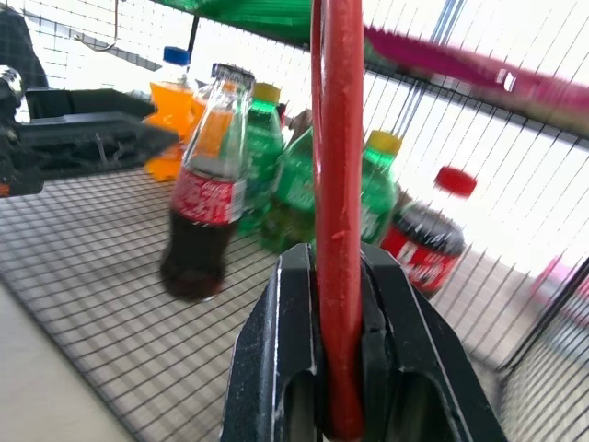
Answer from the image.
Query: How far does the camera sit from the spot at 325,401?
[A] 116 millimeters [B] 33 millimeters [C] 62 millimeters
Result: C
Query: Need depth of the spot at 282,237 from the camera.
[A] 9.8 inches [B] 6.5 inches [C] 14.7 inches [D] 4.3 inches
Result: C
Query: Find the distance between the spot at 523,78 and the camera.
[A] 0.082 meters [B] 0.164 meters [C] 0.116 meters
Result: C
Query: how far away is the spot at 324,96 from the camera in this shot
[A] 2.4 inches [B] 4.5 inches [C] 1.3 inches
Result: A
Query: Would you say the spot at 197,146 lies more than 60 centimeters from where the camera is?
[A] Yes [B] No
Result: B
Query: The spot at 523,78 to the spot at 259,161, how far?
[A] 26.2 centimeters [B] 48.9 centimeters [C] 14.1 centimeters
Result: A
